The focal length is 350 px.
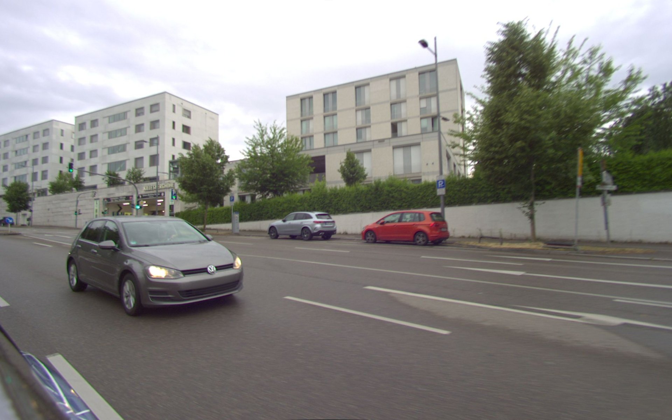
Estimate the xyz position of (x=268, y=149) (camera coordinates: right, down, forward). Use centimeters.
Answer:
(-605, -557, 3406)

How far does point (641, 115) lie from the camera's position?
19069 millimetres

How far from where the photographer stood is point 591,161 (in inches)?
669

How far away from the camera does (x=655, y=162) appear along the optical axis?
15.6 metres

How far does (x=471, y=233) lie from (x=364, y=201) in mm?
7901

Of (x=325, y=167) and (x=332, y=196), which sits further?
(x=325, y=167)

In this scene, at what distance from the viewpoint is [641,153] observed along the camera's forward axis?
60.3 feet

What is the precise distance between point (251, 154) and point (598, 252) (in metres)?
28.2

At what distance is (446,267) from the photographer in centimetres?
907

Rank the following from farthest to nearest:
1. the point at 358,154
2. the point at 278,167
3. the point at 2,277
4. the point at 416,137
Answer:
1. the point at 358,154
2. the point at 416,137
3. the point at 278,167
4. the point at 2,277

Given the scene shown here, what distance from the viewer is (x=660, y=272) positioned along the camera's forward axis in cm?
783

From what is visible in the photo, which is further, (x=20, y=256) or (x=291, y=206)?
(x=291, y=206)

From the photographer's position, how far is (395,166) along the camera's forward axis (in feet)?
121

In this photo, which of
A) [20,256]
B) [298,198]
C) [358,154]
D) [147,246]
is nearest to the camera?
[147,246]

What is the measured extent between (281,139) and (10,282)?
27920 millimetres

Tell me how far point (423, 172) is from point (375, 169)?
511 centimetres

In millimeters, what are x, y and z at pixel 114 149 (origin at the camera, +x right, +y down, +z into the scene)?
(-41146, -10874, 66515)

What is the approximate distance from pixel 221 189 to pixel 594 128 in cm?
2454

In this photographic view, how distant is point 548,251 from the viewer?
478 inches

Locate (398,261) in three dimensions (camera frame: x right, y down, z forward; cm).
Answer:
(202, 154, 1042)

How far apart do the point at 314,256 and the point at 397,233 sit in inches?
202

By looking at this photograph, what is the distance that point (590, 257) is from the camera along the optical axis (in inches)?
434

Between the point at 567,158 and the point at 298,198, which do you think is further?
the point at 298,198
